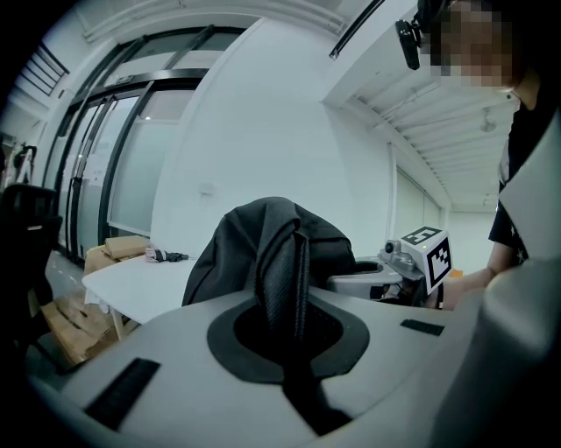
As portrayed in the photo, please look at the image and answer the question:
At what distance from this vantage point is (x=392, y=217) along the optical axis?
1355 mm

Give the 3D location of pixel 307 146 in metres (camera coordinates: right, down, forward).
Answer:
(0.224, -0.661, 1.032)

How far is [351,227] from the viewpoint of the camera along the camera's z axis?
3.935 feet

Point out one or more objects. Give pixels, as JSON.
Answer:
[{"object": "black mesh shoulder strap", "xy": [283, 271]}]

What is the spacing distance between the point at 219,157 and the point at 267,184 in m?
0.415

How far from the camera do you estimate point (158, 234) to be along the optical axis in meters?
0.744

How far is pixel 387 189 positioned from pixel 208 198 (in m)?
1.908

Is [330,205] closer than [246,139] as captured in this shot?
No

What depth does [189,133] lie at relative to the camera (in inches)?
30.54

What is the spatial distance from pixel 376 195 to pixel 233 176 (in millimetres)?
1477

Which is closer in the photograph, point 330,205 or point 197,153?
point 197,153

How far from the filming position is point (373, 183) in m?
1.276

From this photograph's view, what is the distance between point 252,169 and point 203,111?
2.191 ft

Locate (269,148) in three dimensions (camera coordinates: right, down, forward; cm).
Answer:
(-9.1, -58.8, 95.1)

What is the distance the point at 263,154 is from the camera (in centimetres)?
94.3

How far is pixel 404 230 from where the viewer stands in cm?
173.7

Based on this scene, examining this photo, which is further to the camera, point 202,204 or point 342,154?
point 342,154

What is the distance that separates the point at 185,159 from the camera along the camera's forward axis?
2.581 ft
